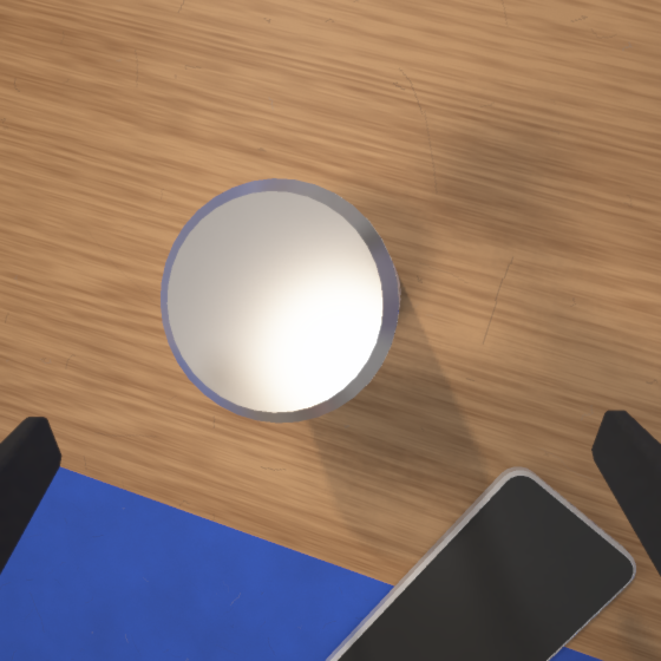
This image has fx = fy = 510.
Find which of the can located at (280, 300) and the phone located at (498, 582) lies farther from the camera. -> the phone
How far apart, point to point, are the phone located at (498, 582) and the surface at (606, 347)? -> 12.4cm
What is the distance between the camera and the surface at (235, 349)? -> 13.5cm
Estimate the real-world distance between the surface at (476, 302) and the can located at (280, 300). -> 13.9cm
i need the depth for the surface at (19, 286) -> 27.7cm
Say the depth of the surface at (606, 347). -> 23.7cm
